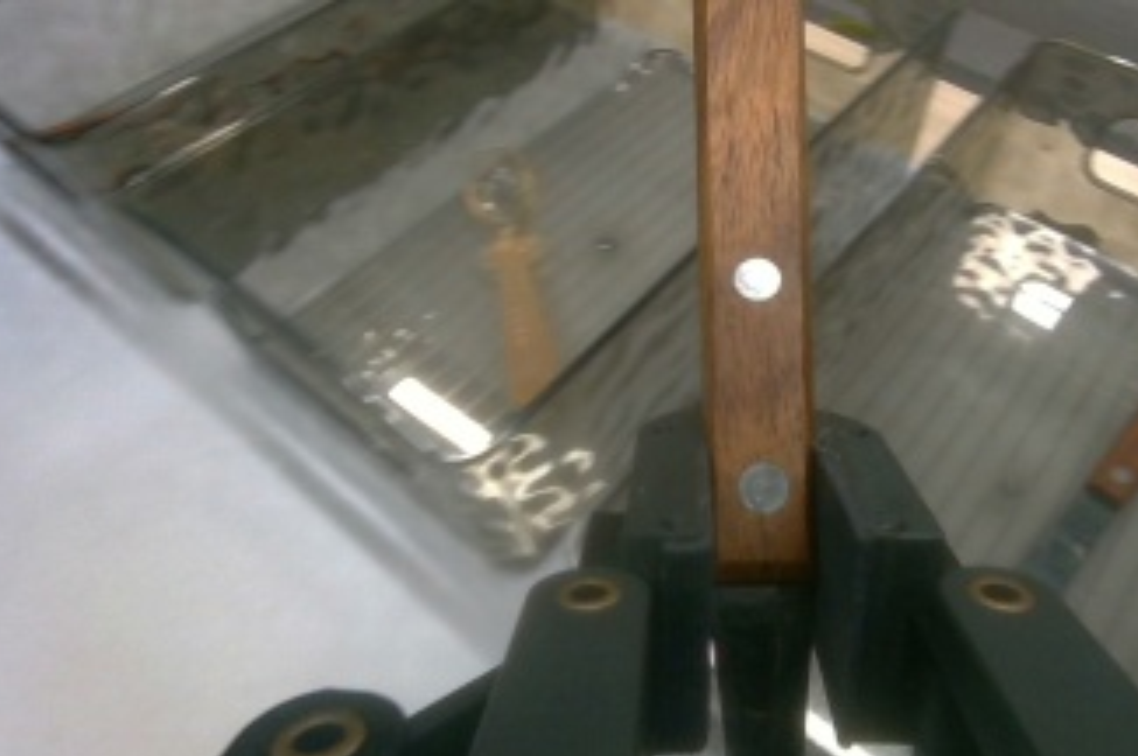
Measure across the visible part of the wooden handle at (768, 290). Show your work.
True size ~ 1.1 cm
Endpoints: (703, 292), (808, 290)
Size in the image = sqrt((808 - 703)**2 + (292 - 290)**2) = 105 px
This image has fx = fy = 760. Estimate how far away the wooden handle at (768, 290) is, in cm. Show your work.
Depth = focal length * true size / size in the image = 760 * 1.1 / 105 = 8.0 cm
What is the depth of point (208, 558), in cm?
24.6
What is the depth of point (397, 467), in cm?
23.8
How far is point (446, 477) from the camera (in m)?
0.195
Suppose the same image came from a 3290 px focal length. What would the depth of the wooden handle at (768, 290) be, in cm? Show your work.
Depth = focal length * true size / size in the image = 3290 * 1.1 / 105 = 34.5 cm
